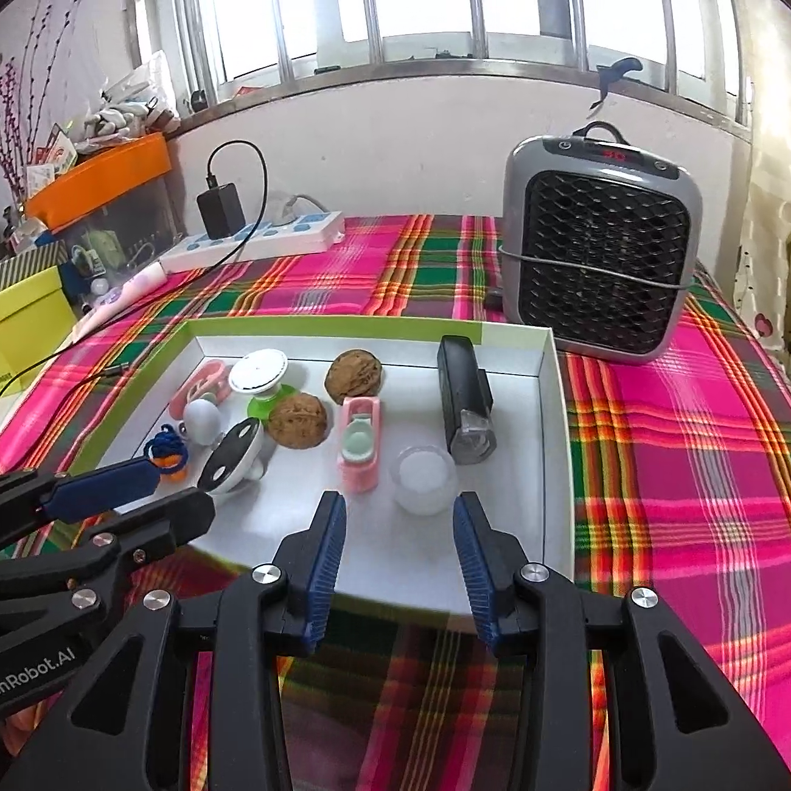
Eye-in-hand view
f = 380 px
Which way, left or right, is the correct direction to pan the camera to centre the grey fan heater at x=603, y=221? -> Right.
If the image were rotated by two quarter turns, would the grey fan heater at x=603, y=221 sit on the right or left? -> Left.
